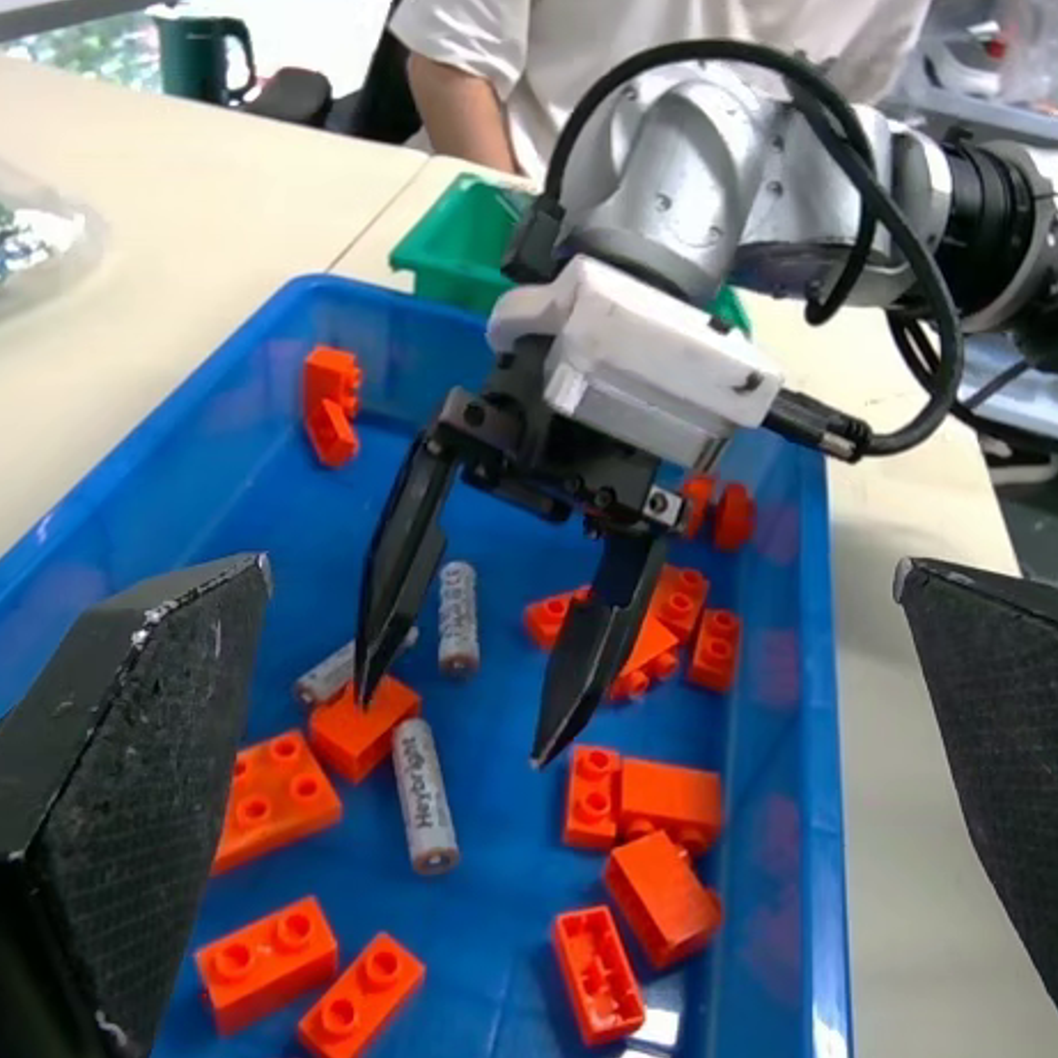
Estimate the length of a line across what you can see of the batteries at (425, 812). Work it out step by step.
Real span ≈ 4.4 cm
Edges: (408, 722), (438, 873)
Apparent span = √((438 − 408)² + (873 − 722)²) = 154 px
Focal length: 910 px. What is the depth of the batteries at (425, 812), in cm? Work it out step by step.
Distance = focal length × real span ÷ apparent span = 910 × 4.4 ÷ 154 = 26.0 cm
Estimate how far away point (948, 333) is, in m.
0.262
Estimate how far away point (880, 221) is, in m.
0.267
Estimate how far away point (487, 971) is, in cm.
23.3
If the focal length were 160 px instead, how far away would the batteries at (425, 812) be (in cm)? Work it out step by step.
Distance = focal length × real span ÷ apparent span = 160 × 4.4 ÷ 154 = 4.6 cm
